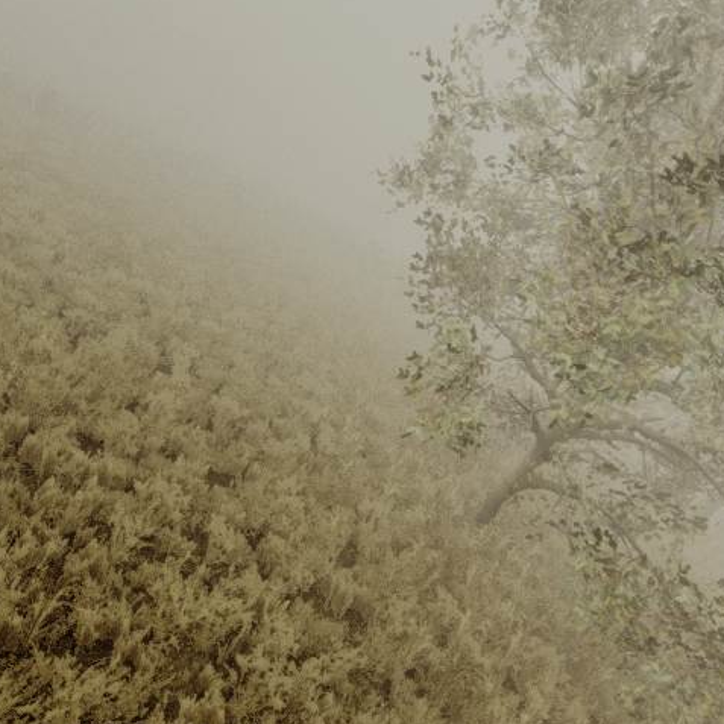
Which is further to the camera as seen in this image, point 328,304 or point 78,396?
point 328,304

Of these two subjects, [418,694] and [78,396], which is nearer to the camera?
[418,694]

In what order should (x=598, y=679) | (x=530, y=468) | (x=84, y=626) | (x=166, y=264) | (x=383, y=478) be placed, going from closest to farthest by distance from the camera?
(x=84, y=626), (x=598, y=679), (x=530, y=468), (x=383, y=478), (x=166, y=264)

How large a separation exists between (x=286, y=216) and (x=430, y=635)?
27.9 metres

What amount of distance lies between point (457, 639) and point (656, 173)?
236 inches

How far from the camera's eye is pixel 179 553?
5.73 metres

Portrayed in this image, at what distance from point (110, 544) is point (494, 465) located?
29.6 feet

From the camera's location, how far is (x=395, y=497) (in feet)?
27.7

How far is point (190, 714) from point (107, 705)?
698 millimetres

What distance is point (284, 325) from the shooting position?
13.6 meters

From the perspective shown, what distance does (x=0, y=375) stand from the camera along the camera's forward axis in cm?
589

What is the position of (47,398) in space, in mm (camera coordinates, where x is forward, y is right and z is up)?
(6556, -4097, -450)

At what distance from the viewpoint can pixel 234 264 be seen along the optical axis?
16.9m

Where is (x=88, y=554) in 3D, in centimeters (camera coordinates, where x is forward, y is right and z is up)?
(500, -266, -186)

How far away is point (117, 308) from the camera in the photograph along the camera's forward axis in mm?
9703

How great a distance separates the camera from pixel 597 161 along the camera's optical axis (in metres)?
5.11

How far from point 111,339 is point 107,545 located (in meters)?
3.99

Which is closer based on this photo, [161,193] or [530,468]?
[530,468]

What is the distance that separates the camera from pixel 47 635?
439cm

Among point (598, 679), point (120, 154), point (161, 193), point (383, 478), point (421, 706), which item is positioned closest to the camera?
point (421, 706)

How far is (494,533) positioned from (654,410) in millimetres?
10435

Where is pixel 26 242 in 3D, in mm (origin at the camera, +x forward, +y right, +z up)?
(10231, -6972, 2532)

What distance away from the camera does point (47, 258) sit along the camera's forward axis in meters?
9.88
